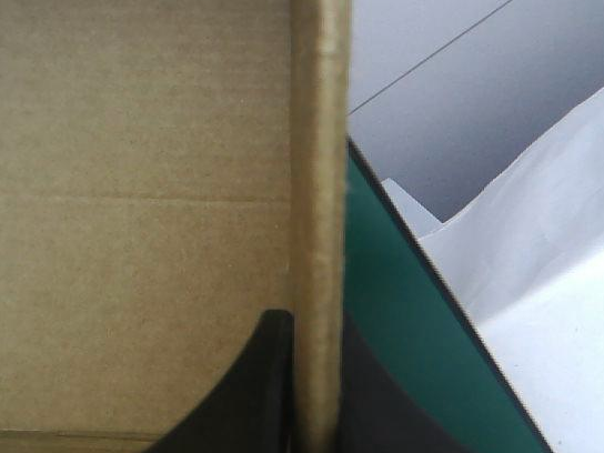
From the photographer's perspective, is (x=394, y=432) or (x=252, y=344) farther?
(x=252, y=344)

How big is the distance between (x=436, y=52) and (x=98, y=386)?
2.378ft

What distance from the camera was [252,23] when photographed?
6.39 inches

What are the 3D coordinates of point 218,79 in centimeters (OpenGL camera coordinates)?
(-2.6, 4.5, -16.7)

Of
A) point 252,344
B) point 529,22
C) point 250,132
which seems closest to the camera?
point 252,344

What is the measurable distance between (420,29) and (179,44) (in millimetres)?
676

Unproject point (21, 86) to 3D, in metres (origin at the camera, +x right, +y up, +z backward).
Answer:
(-0.088, 0.044, -0.172)

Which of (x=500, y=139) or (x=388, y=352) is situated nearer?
(x=388, y=352)

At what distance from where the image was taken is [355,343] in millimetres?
102

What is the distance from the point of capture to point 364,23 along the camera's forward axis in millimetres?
769

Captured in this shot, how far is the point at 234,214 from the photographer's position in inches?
6.91

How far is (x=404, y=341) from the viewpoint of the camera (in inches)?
7.16

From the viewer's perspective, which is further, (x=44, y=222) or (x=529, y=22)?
(x=529, y=22)

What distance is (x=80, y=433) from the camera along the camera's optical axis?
0.190 m

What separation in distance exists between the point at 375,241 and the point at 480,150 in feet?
2.355

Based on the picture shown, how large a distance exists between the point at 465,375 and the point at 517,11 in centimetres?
72.9

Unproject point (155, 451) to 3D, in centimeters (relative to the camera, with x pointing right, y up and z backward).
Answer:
(-1.8, -2.8, -7.0)

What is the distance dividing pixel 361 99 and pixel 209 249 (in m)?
0.661

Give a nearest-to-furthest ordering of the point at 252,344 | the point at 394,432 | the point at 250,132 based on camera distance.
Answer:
the point at 394,432 → the point at 252,344 → the point at 250,132

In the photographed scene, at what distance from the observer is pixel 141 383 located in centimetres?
18.6

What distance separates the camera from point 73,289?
7.18 inches

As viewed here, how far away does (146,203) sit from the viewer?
17.7cm

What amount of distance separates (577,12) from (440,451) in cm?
86.1
